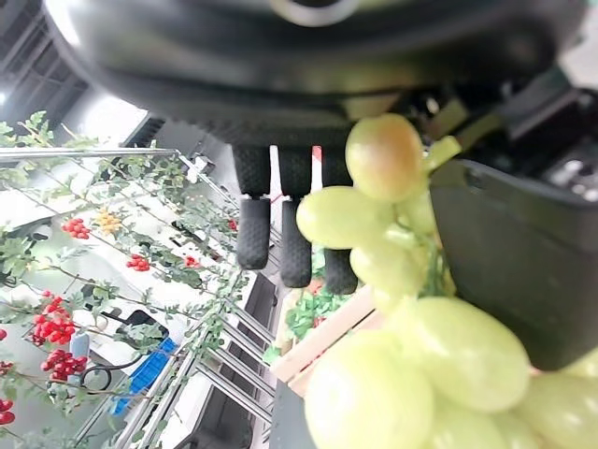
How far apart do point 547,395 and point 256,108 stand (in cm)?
9.3

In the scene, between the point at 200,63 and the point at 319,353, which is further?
the point at 319,353

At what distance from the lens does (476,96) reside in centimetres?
5.4

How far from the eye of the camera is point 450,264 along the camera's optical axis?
0.072 meters

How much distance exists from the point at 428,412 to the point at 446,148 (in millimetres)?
58

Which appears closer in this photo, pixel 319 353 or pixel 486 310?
pixel 486 310

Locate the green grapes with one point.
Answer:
(402, 310)

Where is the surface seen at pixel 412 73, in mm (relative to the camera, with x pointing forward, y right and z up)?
(50, 18, 28)

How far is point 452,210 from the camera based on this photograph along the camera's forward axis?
0.064 metres

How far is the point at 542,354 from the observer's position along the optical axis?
6.7 cm

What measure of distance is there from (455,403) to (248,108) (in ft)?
0.254

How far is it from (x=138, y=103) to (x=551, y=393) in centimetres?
11.2

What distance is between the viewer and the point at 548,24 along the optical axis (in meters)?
0.044

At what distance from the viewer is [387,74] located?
0.165 ft

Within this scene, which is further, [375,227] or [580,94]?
[375,227]

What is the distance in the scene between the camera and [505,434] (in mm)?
65

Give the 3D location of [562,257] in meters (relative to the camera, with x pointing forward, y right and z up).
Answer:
(0.053, 0.047, -0.004)

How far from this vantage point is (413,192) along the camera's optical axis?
69mm
